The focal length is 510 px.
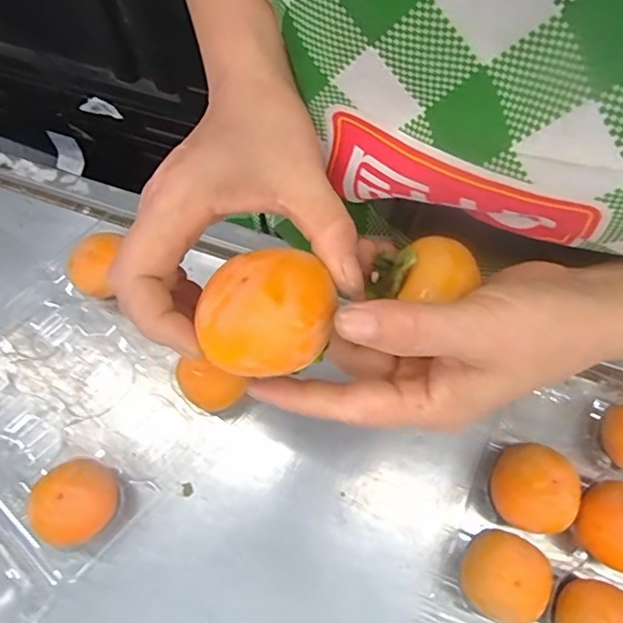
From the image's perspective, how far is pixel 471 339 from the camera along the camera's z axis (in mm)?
181

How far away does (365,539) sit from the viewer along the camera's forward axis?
37.5 cm

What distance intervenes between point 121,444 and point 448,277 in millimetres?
297

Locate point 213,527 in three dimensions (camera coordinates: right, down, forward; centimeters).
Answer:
(-7.3, 16.1, 38.0)

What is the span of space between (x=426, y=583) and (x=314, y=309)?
0.271 m

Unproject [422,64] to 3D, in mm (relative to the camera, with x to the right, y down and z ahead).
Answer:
(42, -92, 194)

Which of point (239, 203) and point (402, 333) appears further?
point (239, 203)

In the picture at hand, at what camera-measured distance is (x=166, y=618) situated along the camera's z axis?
0.360 m

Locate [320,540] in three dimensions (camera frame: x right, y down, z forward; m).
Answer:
(0.007, 0.169, 0.375)

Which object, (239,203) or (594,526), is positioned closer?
(239,203)

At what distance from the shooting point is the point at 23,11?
524 mm

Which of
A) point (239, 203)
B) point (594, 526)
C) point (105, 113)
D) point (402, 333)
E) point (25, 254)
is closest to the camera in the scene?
point (402, 333)

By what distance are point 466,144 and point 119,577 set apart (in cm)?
36.3

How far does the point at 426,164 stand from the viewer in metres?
0.211

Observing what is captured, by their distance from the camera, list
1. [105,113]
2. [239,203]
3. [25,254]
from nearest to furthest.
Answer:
1. [239,203]
2. [25,254]
3. [105,113]

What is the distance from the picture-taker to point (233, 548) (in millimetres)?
376

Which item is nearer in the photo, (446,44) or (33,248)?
(446,44)

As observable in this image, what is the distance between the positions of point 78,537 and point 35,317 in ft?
0.604

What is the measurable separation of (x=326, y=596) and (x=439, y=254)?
276 mm

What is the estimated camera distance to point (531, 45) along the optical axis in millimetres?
174

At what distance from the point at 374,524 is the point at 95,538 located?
7.73 inches

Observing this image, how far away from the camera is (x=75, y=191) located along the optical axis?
1.482 feet

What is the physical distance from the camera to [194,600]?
0.365m
